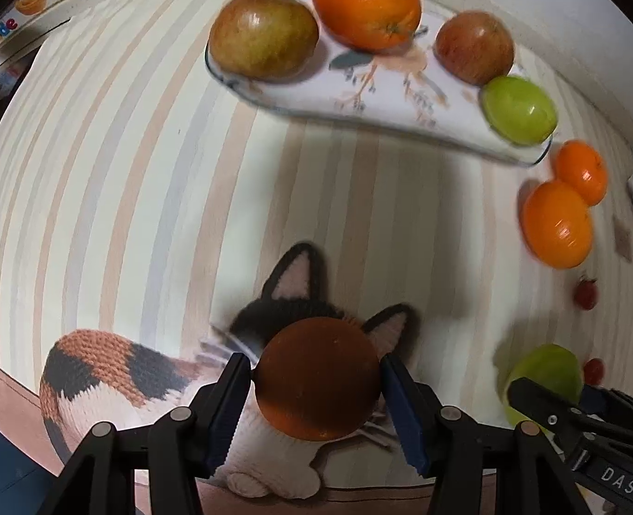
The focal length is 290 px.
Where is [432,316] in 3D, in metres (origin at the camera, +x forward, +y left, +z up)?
(0.161, -0.071, -0.035)

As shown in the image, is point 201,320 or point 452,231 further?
point 452,231

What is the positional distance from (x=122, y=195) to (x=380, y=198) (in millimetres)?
168

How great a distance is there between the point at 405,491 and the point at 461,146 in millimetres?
252

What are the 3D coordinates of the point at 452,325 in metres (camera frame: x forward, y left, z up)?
(0.161, -0.086, -0.041)

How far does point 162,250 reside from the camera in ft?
0.50

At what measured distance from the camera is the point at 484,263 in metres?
0.17

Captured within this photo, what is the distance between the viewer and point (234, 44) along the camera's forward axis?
0.12 metres

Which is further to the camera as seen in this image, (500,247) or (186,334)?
(500,247)

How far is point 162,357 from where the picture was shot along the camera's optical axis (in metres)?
0.14

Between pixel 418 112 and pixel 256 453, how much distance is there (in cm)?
24.6

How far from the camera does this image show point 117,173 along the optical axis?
0.15 meters

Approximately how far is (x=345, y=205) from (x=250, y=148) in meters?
0.07

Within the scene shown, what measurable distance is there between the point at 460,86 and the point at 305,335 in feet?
0.74

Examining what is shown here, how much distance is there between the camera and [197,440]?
59 mm

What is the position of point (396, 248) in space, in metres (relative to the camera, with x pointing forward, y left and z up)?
(0.164, -0.048, 0.006)

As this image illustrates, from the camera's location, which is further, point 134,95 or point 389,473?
point 134,95

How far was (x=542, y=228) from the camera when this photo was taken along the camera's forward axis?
0.15 meters

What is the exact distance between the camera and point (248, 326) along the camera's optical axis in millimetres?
150

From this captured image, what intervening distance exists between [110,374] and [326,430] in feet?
0.48

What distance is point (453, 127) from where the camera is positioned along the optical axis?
0.17m
